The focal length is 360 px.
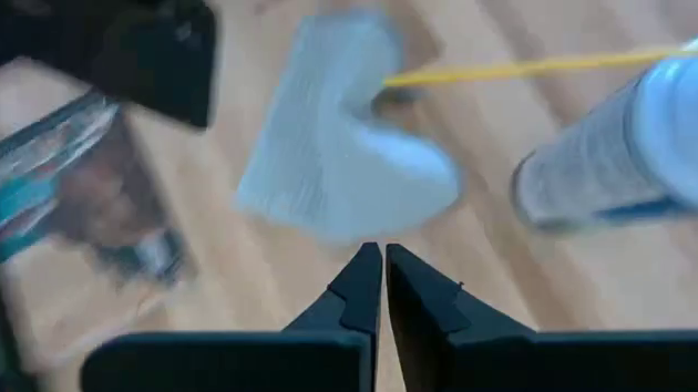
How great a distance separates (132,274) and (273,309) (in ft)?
0.436

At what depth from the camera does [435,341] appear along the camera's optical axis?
6.2 cm

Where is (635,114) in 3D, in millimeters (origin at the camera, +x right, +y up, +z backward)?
(107, 30, -132)

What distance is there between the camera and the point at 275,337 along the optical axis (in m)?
0.036

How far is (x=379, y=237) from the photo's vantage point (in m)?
0.294

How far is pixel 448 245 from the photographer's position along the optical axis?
11.15 inches

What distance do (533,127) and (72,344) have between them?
1.414 ft

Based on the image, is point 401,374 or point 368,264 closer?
point 368,264

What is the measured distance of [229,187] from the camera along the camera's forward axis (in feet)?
1.056

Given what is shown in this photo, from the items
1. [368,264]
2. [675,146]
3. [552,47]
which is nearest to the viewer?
[368,264]

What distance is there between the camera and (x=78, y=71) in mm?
131

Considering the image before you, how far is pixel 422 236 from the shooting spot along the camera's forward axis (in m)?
0.287

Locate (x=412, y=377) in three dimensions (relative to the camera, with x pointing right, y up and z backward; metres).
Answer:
(0.014, -0.039, -0.077)

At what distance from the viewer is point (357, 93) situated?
24.8 centimetres

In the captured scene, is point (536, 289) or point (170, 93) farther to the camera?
point (536, 289)

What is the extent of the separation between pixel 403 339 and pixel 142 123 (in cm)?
35.3

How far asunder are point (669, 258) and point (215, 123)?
1.256 feet

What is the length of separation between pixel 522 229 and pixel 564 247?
33mm

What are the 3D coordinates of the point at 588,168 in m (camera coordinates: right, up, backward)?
(0.113, 0.013, -0.166)

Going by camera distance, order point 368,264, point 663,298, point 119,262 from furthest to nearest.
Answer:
1. point 119,262
2. point 663,298
3. point 368,264

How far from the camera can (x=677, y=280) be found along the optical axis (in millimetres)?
253

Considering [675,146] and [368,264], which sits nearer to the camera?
[368,264]

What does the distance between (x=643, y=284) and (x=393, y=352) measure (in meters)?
0.190
